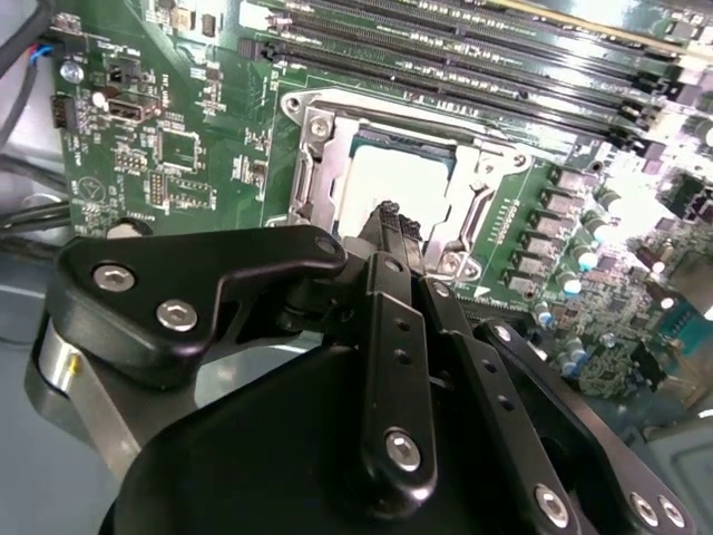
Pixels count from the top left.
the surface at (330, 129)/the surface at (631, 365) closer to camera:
The surface at (330, 129).
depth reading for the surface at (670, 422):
8.4 in.
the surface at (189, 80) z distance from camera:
6.8 in.
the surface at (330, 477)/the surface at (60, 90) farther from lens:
The surface at (60, 90).
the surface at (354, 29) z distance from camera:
6.2 in.
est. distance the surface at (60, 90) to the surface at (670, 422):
12.3 in.
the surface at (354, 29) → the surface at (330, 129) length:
1.4 in.
